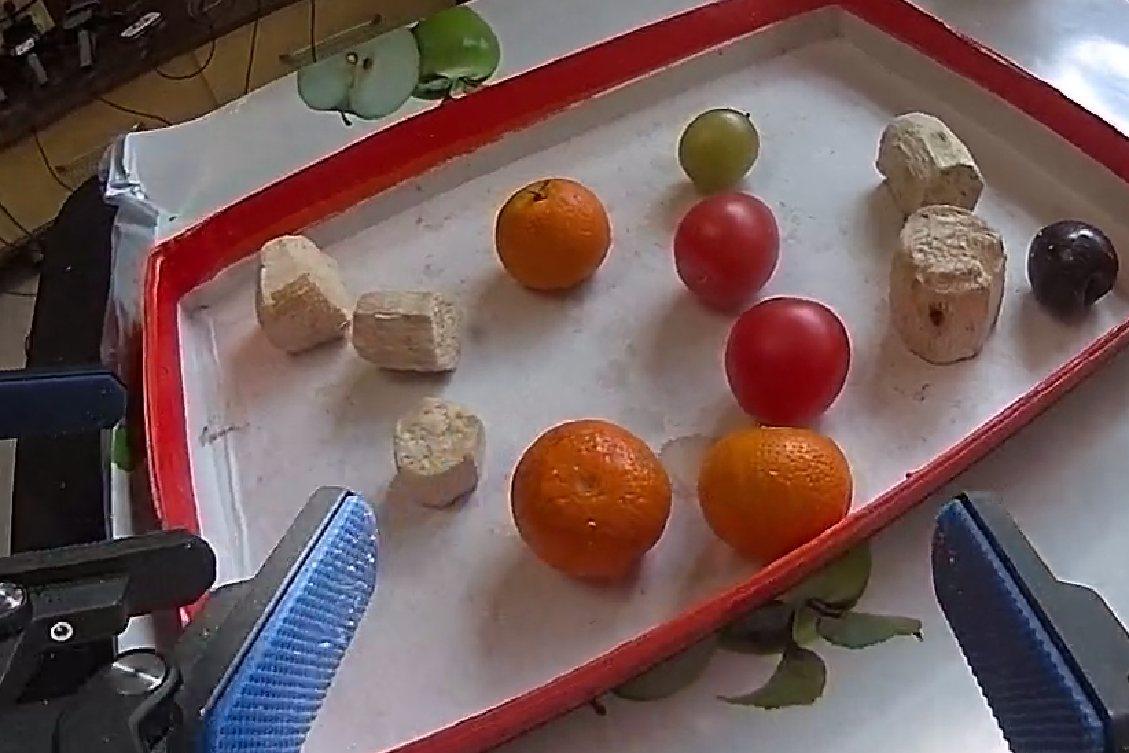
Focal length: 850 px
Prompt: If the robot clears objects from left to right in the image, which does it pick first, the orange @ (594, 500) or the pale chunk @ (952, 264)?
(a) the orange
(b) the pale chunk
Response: (a)

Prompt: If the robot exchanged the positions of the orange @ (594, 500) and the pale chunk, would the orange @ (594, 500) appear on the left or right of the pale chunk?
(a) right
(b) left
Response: (a)

